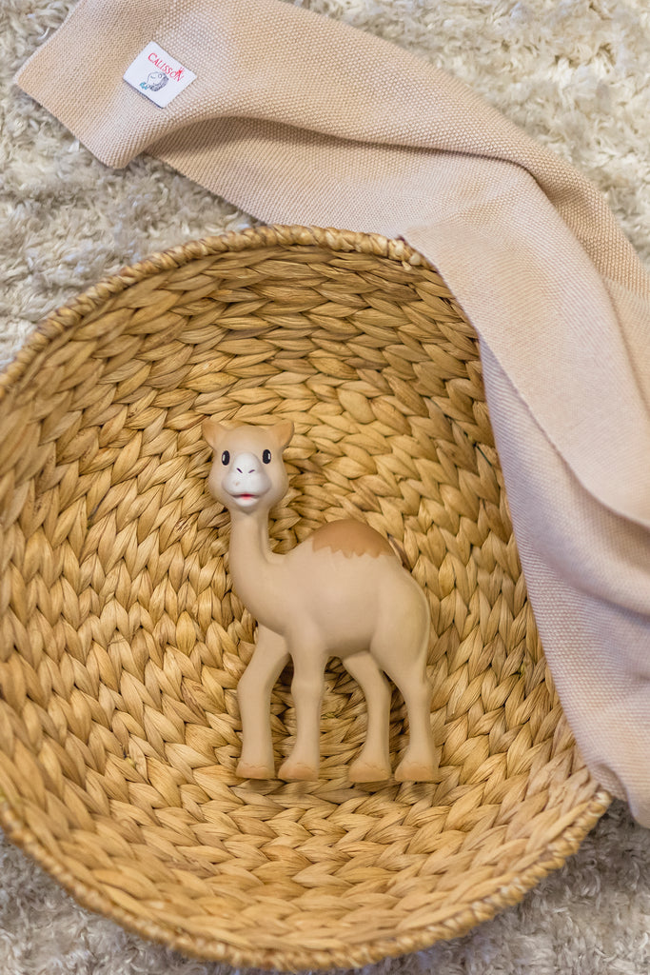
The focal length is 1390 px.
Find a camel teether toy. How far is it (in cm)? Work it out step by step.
Position in the image: (320, 615)
Opposite edges: (241, 428), (384, 776)
Size in the image = √((384 - 241)² + (776 - 428)²) = 376 px
Physical size ≈ 16.5 cm
Distance from the camera = focal length × physical size / size in the image = 1390 × 16.5 / 376 = 61.0 cm
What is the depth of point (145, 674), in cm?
64.0
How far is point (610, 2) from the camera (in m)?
0.67
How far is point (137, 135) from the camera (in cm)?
64.0
